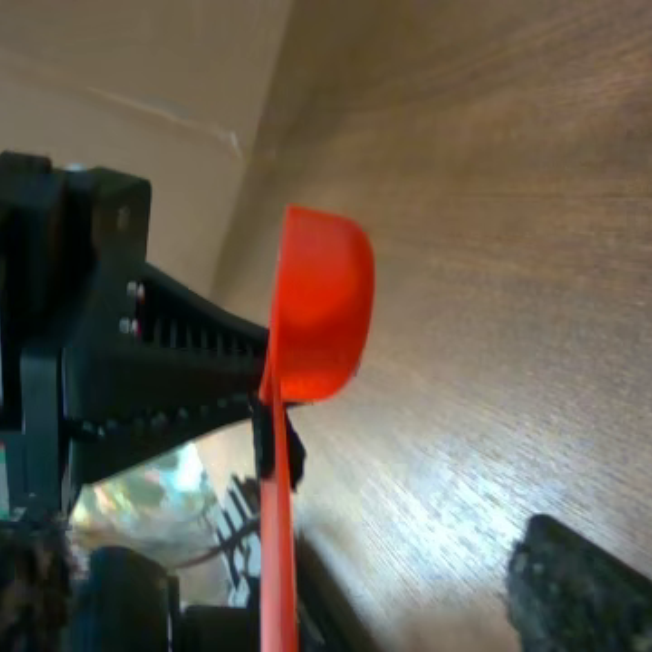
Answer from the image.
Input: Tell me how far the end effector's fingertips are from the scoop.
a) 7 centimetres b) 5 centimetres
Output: a
